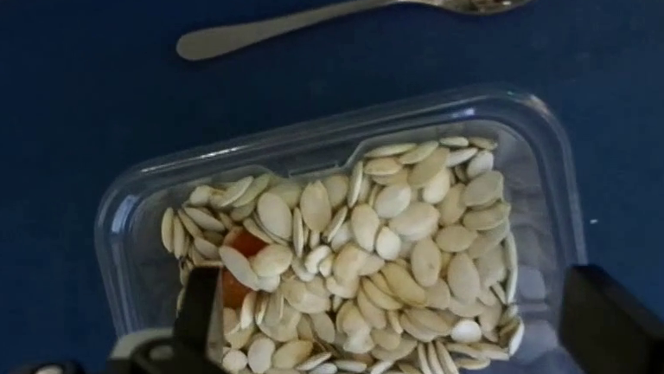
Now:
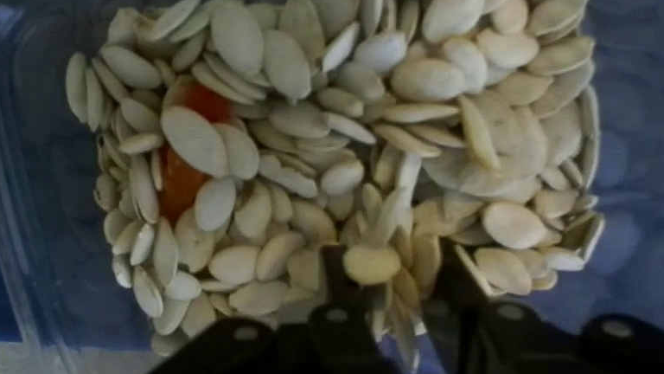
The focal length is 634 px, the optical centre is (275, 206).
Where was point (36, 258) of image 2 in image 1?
hidden
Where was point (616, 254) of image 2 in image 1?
[536, 350]
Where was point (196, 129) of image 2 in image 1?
[238, 261]
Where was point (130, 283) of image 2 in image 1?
hidden
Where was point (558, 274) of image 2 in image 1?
[491, 361]
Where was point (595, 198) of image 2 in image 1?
[515, 309]
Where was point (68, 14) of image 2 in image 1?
[167, 191]
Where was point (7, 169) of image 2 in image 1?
[126, 288]
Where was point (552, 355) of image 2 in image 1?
on the gripper
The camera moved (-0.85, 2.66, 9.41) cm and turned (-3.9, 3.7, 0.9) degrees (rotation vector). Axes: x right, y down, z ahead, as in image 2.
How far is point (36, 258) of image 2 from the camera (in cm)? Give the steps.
Match in image 1: hidden, so can't triangulate
Depth by eye ≈ 17.2 cm
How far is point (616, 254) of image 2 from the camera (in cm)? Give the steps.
Match in image 1: (536, 350)
Lens distortion: small
Corrected for the turn = (536, 350) rotated by (3.9, -3.7, -0.9) degrees = (488, 299)
Shift in x = 488 - 616 = -128 px
Pixels from centre = 488 - 275 = 213 px
Depth = (focal length × move right - pixels from centre × move ahead) / shift = (634 × (-0.85) - 213 × 9.41) / (-128) = (-538.9 - 2004.33) / (-128) = -2543.23 / (-128) = 19.9 cm
